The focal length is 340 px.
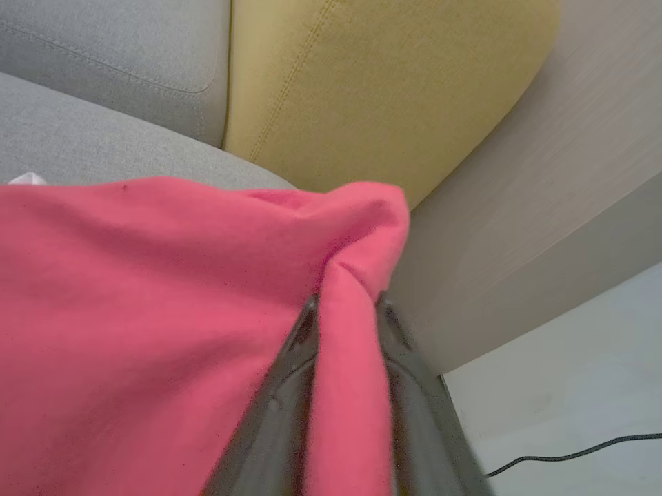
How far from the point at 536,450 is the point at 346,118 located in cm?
63.9

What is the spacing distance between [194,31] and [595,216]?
1.958 feet

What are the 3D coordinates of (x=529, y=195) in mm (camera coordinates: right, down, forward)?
(259, -69, 437)

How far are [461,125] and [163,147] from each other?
0.357 metres

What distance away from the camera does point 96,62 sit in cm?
39.0

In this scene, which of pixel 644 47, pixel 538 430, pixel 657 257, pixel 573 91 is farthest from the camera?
pixel 538 430

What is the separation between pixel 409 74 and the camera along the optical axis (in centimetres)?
39.0

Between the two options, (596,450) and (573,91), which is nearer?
(573,91)

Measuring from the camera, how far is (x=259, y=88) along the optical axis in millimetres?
433

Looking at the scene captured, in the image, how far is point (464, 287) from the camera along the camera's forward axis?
49.0 centimetres

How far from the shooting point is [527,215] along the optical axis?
0.434 meters

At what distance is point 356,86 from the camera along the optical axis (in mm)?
394

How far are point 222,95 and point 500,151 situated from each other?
402mm

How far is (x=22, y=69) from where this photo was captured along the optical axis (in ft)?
1.180

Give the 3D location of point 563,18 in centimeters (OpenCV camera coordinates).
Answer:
(30.7, -30.5, 44.7)

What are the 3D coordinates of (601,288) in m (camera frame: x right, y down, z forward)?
(0.434, 0.065, 0.514)

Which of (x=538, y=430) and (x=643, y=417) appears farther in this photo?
(x=538, y=430)

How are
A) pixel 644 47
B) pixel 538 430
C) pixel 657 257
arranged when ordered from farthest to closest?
pixel 538 430
pixel 657 257
pixel 644 47

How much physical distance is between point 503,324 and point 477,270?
161mm

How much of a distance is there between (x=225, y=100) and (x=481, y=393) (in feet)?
2.326

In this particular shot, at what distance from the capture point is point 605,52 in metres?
0.393

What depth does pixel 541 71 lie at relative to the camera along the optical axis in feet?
1.496

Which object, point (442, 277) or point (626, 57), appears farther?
point (442, 277)
